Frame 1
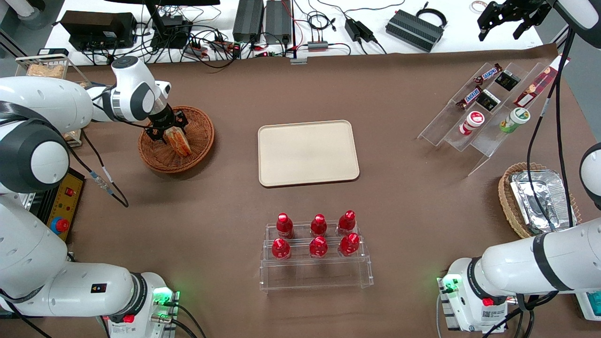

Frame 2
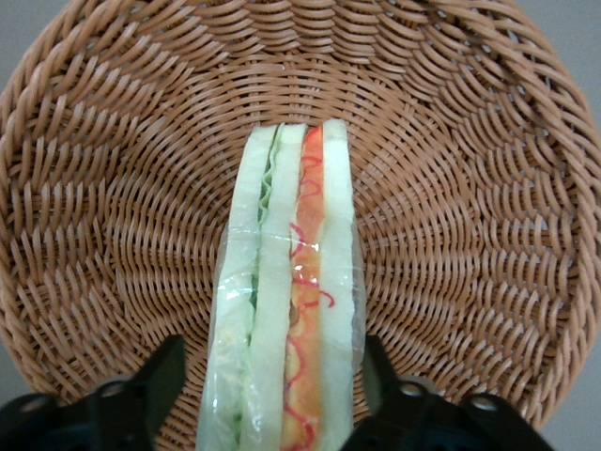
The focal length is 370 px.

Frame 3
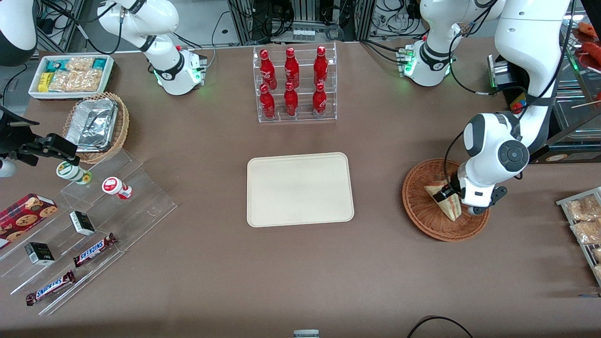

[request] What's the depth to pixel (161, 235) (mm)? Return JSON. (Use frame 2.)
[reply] {"estimate_mm": 209}
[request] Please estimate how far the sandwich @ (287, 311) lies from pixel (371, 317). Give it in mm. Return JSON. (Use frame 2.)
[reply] {"estimate_mm": 104}
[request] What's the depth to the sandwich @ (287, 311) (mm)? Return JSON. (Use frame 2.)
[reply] {"estimate_mm": 125}
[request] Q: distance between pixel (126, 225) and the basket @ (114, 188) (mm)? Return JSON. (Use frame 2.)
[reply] {"estimate_mm": 22}
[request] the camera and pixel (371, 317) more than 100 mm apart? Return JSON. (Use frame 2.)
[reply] {"estimate": true}
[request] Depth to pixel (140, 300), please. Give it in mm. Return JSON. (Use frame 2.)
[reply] {"estimate_mm": 219}
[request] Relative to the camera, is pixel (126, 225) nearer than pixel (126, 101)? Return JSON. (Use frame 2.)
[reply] {"estimate": false}
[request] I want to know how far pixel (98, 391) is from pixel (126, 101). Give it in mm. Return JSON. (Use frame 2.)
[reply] {"estimate_mm": 137}
